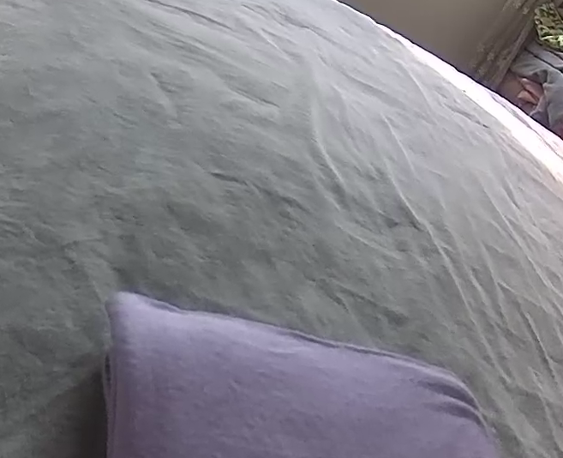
**Question:** Answer this for the image: the surface at 182,349 closer to the camera than the surface at 242,69? Answer yes or no.
**Answer:** Yes

**Question:** Depth comparison between the surface at 558,97 and the surface at 532,32: which is farther?
**Answer:** The surface at 532,32

**Question:** Next, the distance between the surface at 558,97 and the surface at 182,349.
**Answer:** Around 2048 mm

**Question:** What's the camera depth reading for the surface at 62,422?
**Answer:** Around 189 mm

